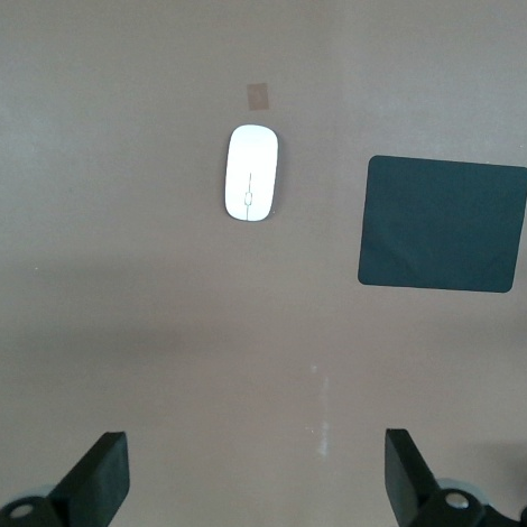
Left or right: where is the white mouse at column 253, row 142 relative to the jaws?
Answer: left
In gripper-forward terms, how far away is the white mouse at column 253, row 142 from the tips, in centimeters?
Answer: approximately 37.2 cm
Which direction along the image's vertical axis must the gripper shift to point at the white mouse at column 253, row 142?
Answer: up
